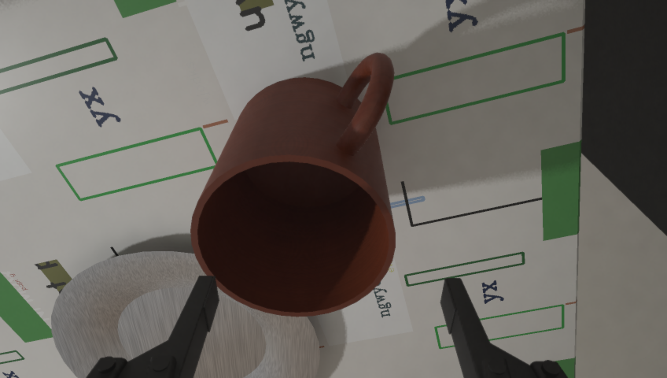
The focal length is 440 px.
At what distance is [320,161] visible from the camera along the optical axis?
17.2 cm

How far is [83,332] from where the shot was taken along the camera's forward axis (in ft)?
1.15

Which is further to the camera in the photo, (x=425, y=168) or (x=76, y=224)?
(x=76, y=224)

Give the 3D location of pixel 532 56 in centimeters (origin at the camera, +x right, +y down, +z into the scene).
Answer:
(11.1, -7.4, 24.5)

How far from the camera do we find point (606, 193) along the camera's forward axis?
4.168 ft

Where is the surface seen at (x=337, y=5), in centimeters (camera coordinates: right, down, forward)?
(0.2, -9.7, 23.2)

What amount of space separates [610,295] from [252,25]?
164.9 centimetres

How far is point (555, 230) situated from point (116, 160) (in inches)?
11.81

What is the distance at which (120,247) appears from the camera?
0.32 meters

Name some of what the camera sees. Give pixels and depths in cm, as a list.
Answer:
- mug (299,209): 29.2 cm
- plate (149,309): 34.7 cm

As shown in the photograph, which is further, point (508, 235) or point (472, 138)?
point (508, 235)

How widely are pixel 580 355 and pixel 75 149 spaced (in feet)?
6.12

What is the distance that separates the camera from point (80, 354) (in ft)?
1.19

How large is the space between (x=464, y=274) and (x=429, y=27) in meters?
0.18

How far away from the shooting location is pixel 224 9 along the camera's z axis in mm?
233

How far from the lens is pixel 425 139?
0.894ft

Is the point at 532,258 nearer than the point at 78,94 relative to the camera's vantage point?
No

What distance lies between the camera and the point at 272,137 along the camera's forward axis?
18.6cm
